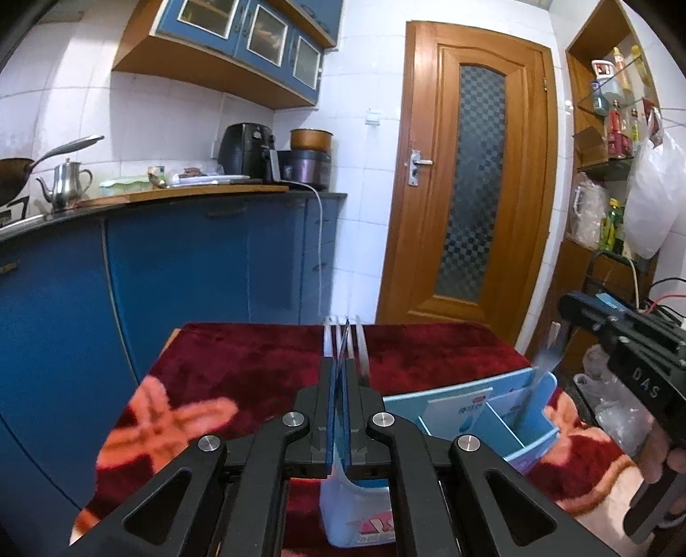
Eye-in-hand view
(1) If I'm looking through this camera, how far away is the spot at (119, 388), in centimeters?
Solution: around 43.0cm
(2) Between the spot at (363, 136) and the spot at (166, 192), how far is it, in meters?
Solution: around 1.157m
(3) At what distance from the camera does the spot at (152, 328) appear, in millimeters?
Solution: around 518mm
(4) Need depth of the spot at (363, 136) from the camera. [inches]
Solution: around 52.4in
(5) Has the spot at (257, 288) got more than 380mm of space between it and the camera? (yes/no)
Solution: yes
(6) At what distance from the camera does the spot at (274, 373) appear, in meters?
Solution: around 0.301m
